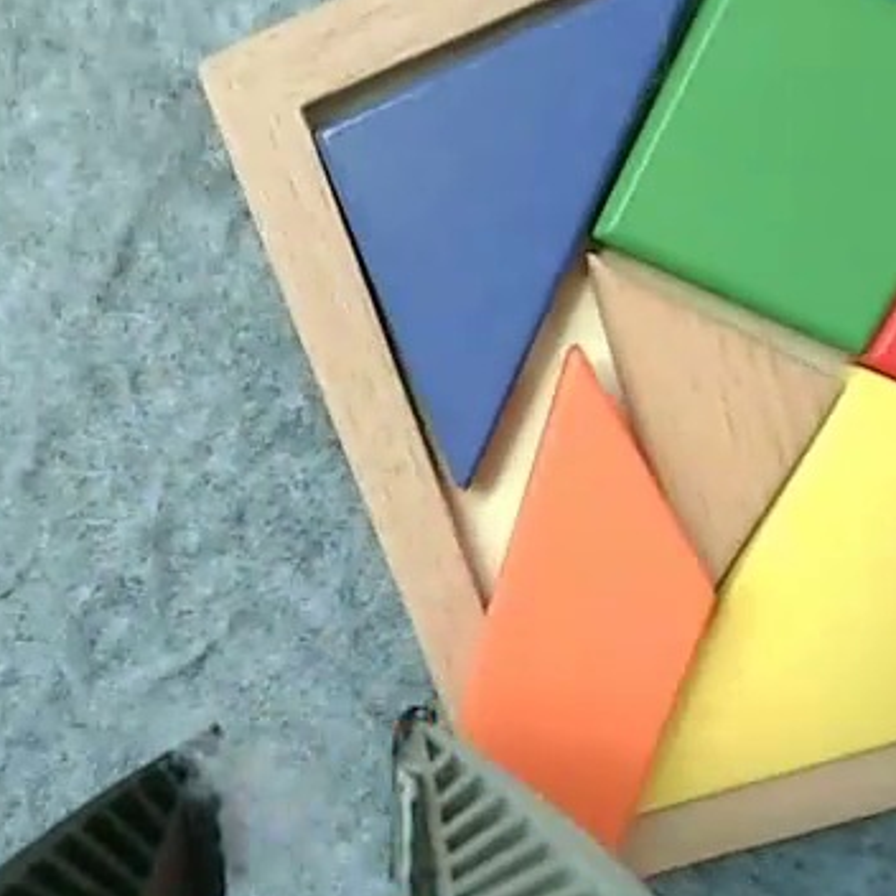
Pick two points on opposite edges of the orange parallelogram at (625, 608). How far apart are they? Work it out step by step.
Actual size ≈ 2.7 cm
Endpoints: (501, 569), (704, 634)
Size in pixels = √((704 − 501)² + (634 − 569)²) = 213 px
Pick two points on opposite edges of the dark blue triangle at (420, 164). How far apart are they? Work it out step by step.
Actual size ≈ 3.4 cm
Endpoints: (324, 120), (583, 239)
Size in pixels = √((583 − 324)² + (239 − 120)²) = 285 px
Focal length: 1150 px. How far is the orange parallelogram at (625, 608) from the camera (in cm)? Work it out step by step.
Depth = focal length × actual size ÷ size in pixels = 1150 × 2.7 ÷ 213 = 14.6 cm
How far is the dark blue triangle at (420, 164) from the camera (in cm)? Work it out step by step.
Depth = focal length × actual size ÷ size in pixels = 1150 × 3.4 ÷ 285 = 13.7 cm
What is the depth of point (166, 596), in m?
0.166
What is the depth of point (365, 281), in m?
0.144
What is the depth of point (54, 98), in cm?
14.9
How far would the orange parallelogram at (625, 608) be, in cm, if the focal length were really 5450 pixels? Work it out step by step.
Depth = focal length × actual size ÷ size in pixels = 5450 × 2.7 ÷ 213 = 69.1 cm
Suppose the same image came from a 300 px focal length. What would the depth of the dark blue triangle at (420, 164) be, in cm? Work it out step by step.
Depth = focal length × actual size ÷ size in pixels = 300 × 3.4 ÷ 285 = 3.6 cm
